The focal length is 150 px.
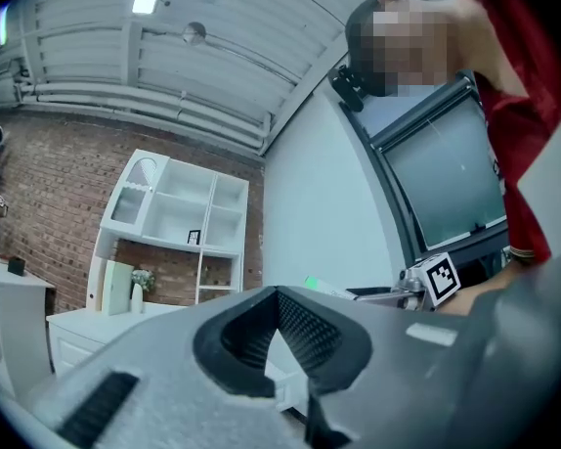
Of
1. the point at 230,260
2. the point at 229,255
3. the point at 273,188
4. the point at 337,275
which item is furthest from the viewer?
the point at 273,188

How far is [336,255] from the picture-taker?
78.1 centimetres

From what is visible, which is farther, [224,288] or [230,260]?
[230,260]

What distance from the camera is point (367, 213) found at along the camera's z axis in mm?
660

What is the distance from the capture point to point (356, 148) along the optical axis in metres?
0.800

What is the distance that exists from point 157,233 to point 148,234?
129 millimetres

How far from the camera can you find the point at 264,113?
1.538 m

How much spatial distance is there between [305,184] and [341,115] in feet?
2.165

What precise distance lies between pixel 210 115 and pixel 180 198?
0.907 m

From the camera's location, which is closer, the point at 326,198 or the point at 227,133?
the point at 326,198

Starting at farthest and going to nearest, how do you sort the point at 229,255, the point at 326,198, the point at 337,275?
1. the point at 229,255
2. the point at 326,198
3. the point at 337,275

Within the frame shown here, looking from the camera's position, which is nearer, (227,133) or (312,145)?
(312,145)

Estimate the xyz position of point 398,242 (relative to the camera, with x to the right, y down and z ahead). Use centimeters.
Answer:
(60.8, 9.6, 65.9)

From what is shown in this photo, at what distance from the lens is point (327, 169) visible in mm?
935

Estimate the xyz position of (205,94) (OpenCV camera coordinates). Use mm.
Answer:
(-825, -1468, 1196)

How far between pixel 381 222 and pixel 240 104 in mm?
1842

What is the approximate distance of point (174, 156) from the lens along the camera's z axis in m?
1.232

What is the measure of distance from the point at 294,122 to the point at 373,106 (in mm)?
836

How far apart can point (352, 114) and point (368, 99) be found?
1.243 ft

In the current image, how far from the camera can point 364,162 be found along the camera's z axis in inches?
30.26

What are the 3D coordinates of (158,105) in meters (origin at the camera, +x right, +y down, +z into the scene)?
(-1.233, -1.220, 0.955)

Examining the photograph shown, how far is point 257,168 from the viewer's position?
1.799 m

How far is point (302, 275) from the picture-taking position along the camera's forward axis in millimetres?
963
